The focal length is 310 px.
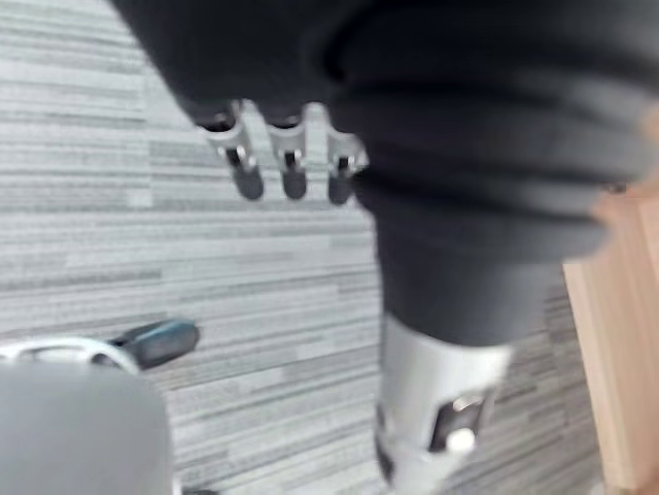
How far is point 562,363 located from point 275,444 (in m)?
0.819

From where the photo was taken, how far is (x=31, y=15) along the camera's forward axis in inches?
21.53

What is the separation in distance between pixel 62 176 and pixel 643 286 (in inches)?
59.54

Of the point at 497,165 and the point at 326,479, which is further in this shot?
the point at 326,479

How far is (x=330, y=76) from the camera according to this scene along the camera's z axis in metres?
0.052

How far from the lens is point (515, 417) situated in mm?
796

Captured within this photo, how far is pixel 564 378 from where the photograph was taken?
880 millimetres

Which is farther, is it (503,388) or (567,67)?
(503,388)

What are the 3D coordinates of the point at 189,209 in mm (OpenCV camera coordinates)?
(-278, -86, 591)

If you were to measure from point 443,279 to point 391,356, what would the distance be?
2.3 centimetres

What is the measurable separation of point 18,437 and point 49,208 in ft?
1.715

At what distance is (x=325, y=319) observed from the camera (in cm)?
65.7

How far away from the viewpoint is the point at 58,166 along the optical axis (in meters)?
0.530

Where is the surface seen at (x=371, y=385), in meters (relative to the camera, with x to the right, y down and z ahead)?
(0.074, 0.280, 0.672)

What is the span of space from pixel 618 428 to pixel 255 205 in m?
1.155

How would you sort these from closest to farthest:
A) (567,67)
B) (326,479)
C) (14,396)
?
(567,67)
(14,396)
(326,479)

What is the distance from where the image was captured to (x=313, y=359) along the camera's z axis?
63.5cm

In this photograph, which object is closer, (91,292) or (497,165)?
(497,165)

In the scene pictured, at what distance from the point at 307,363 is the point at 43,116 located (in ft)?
2.119

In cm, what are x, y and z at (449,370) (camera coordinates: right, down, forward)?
(2.3, 2.3, 6.3)

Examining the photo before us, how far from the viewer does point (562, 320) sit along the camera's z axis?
0.910 m

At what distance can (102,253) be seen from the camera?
0.534 m

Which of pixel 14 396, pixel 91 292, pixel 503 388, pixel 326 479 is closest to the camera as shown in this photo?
pixel 14 396
